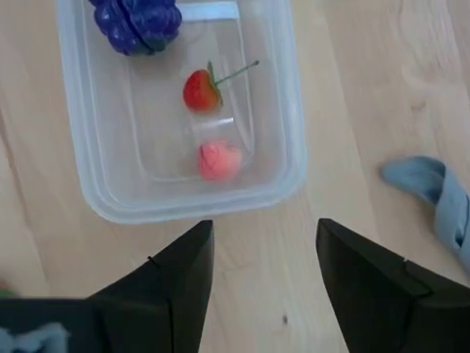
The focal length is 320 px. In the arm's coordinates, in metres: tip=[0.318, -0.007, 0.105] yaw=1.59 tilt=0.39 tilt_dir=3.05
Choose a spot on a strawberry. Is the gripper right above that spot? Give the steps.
Strawberry: pixel (202, 90)
Going straight down, the gripper lands at: (242, 208)
Offset right in the image ≈ -0.028 m
Offset up in the image ≈ 0.077 m
Image right, in the arm's axes = (cos(yaw), sin(yaw)) = (cos(1.59), sin(1.59)) = (-0.019, 1.000)
Image up, in the arm's axes = (-sin(yaw), cos(yaw)) = (-1.000, -0.019)
Move = offset right × image right + offset up × image up = -0.028 × (-0.019, 1.000) + 0.077 × (-1.000, -0.019) = (-0.076, -0.029) m
New position = tip + move = (0.318, -0.007) + (-0.076, -0.029) = (0.242, -0.036) m
Length of the move = √((-0.076)² + (-0.029)²) = 0.081 m
Lined up (within 0.02 m)? 0.081 ≥ 0.02, so no
